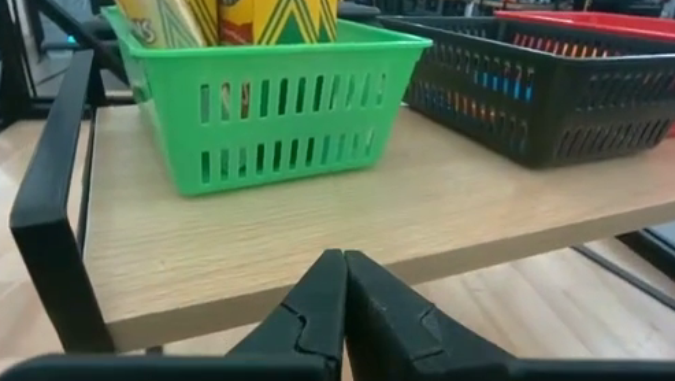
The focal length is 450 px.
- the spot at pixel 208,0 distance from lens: 184mm
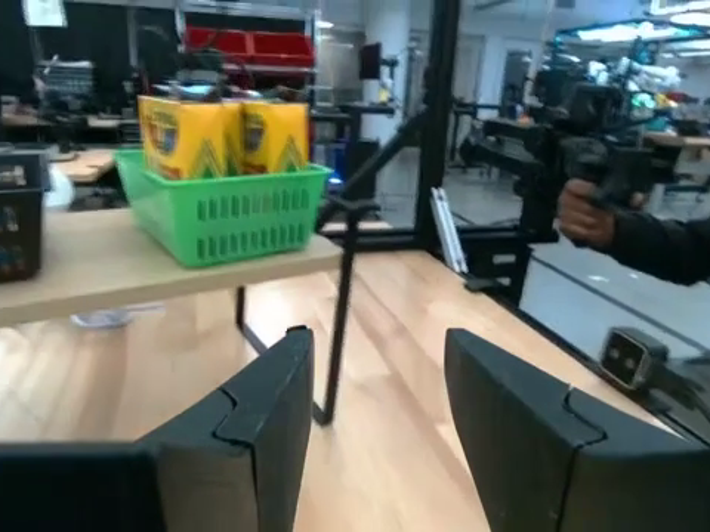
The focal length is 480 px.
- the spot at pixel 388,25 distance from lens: 4304mm
